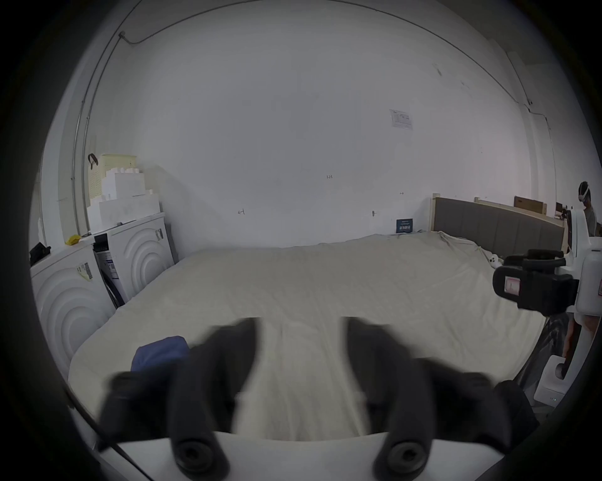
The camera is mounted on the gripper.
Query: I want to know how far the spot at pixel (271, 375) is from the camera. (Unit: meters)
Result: 0.326m
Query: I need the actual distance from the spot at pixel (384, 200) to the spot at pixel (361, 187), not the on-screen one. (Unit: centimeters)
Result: 23.0cm
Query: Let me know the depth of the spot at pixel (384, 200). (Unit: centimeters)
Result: 128.8cm
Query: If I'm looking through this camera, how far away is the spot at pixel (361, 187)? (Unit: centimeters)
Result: 124.8cm
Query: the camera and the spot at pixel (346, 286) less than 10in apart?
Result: no
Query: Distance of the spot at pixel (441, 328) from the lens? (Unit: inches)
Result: 14.9in
